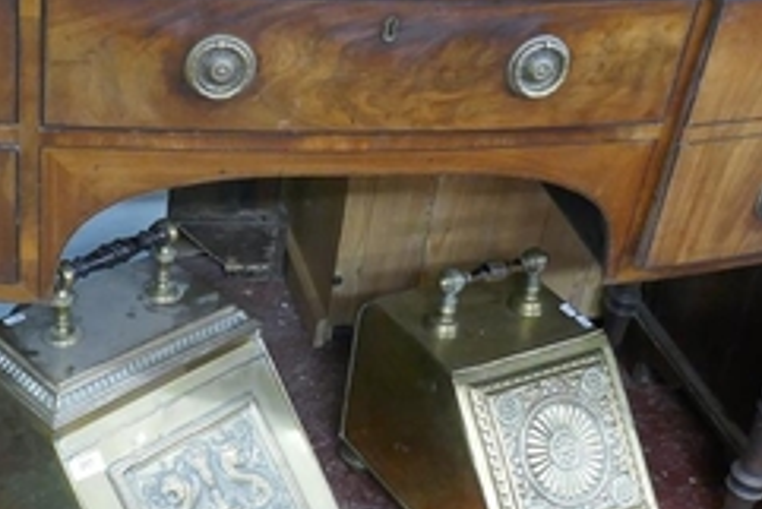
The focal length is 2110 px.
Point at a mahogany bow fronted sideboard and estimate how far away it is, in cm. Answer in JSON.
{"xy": [232, 61], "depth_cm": 205.1}
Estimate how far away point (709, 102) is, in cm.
219.9
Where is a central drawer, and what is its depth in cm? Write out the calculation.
Location: (355, 61)
Opposite edges: (45, 61), (678, 61)
Apparent span = 678 - 45 = 633 px
Real span ~ 62.3 cm
Depth = focal length * real span / apparent span = 2110 * 62.3 / 633 = 207.7 cm
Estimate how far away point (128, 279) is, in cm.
257.8
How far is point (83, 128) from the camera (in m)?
2.073
